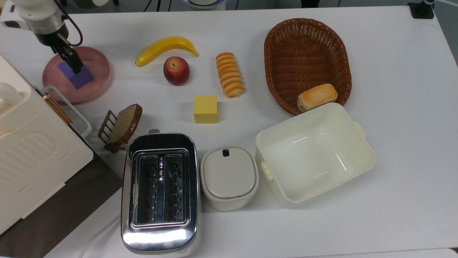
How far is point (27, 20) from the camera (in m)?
0.70
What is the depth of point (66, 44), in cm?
80.5
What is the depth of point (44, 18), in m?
0.70
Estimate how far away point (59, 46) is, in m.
0.80
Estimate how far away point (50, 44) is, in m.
0.78
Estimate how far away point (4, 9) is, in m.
0.72
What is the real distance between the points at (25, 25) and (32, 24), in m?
0.02
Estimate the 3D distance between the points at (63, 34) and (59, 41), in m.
0.02
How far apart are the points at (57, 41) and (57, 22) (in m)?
0.06
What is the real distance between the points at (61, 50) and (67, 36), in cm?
3.9
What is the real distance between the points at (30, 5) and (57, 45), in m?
0.14
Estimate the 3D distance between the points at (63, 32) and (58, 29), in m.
0.02
